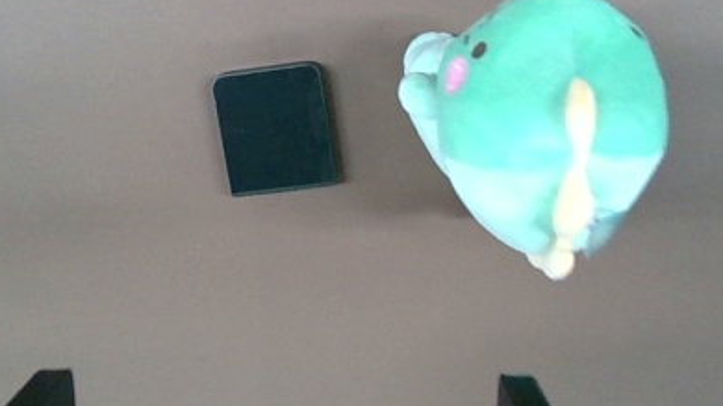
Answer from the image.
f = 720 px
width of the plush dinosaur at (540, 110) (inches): 4.1
